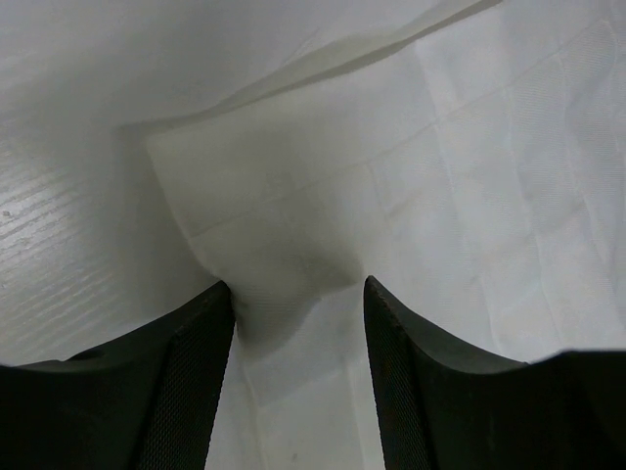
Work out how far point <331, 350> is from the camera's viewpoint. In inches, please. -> 6.7 in
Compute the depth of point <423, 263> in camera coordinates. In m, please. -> 0.174 m
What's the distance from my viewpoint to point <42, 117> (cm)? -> 10.9 cm
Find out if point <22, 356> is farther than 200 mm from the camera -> no
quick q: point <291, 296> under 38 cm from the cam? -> yes
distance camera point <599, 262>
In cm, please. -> 23.1 cm
